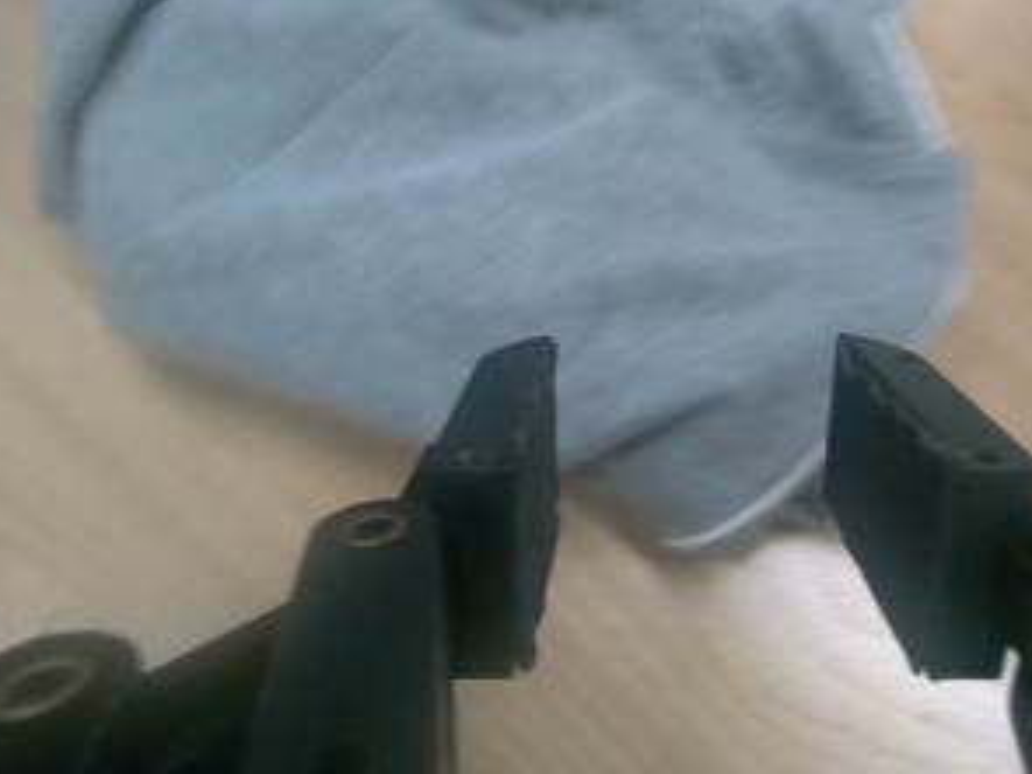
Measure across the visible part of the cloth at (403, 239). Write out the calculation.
Physical size ≈ 25.7 cm
Opposite edges: (71, 239), (960, 239)
Apparent size = 960 - 71 = 889 px
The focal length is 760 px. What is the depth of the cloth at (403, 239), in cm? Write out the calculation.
Depth = focal length · physical size / apparent size = 760 · 25.7 / 889 = 22.0 cm
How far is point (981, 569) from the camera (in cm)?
7.4
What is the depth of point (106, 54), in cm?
23.0
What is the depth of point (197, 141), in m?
0.220
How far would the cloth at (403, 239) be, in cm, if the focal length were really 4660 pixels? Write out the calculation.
Depth = focal length · physical size / apparent size = 4660 · 25.7 / 889 = 134.7 cm
